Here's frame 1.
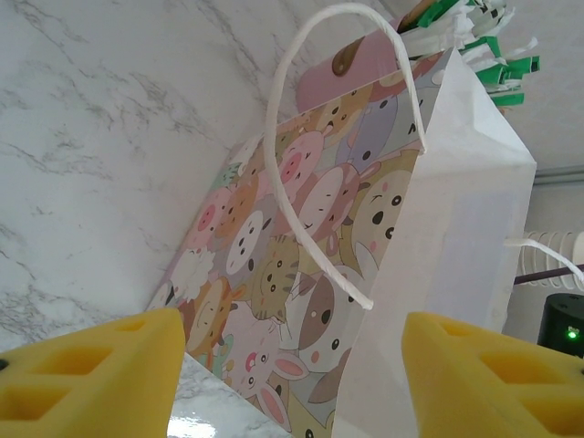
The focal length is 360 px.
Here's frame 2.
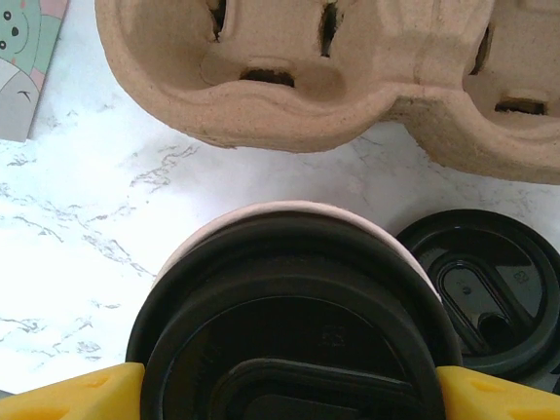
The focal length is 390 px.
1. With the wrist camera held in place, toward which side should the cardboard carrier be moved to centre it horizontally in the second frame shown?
left
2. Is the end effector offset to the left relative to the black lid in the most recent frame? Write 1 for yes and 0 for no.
1
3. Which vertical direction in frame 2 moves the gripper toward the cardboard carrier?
up
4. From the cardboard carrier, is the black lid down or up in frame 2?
down
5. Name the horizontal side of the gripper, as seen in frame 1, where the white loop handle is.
right
